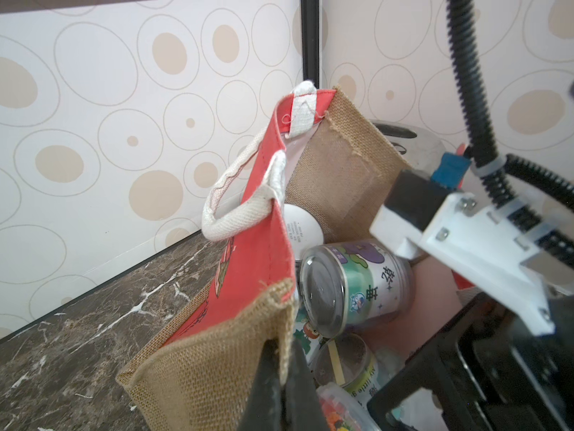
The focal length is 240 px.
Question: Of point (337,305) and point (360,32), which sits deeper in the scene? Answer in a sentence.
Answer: The farther one is point (360,32).

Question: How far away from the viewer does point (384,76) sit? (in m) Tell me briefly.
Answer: Roughly 0.49 meters.

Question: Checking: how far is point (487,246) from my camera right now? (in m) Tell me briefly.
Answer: Maybe 0.11 meters.

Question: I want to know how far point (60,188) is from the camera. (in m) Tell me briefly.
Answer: Looks like 0.39 meters.

